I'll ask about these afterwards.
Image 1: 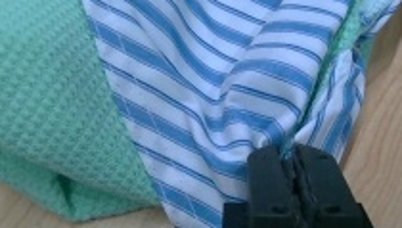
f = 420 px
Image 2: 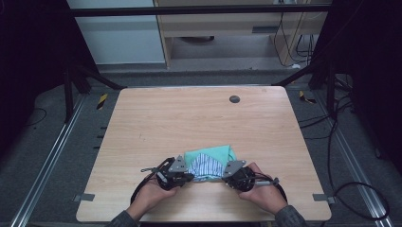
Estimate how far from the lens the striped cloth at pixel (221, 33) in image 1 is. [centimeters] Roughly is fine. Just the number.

14

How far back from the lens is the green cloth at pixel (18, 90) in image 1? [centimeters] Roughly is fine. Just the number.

11

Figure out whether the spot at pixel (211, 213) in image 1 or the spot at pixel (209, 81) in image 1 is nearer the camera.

spot at pixel (211, 213) in image 1

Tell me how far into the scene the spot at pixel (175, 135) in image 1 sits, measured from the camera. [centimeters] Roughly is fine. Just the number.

10

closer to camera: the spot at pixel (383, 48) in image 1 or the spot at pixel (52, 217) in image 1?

spot at pixel (52, 217) in image 1

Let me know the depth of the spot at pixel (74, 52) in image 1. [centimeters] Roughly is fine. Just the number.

12

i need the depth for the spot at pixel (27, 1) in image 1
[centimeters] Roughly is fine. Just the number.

12

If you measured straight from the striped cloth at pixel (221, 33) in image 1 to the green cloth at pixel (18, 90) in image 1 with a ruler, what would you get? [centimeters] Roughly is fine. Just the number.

6

